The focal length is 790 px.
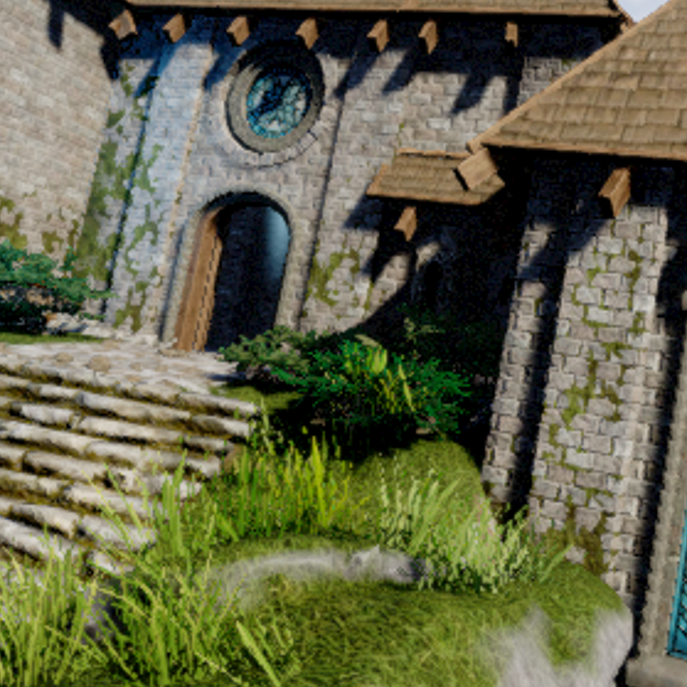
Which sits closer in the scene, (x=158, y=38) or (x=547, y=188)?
(x=547, y=188)

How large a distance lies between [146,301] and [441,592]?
10.1 meters

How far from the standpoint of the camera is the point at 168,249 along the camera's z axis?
14.2m

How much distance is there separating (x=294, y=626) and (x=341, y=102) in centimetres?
1013

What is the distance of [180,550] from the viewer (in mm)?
5206

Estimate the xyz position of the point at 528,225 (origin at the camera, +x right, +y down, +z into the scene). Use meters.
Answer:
(2.10, -1.34, 8.56)

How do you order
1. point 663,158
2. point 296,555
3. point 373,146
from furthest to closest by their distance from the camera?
1. point 373,146
2. point 663,158
3. point 296,555

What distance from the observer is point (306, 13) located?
13.0m

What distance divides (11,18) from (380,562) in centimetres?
1161

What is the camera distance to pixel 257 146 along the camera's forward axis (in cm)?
1378

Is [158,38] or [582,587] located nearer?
[582,587]

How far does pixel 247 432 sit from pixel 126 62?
9.04 m

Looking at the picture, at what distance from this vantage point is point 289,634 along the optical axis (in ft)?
14.0

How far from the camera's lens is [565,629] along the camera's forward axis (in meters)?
5.59

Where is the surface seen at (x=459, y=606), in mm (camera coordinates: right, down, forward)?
(724, 1567, 4779)

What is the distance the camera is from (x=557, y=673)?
4.97 m

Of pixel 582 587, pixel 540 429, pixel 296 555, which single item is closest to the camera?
pixel 296 555

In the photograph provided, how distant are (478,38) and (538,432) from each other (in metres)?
7.13

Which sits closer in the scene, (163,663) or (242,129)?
(163,663)

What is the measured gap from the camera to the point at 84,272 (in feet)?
49.6

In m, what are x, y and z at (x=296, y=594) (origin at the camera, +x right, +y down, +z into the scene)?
(-0.24, 1.52, 5.02)

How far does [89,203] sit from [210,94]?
308cm

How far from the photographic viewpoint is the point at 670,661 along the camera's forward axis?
759 centimetres
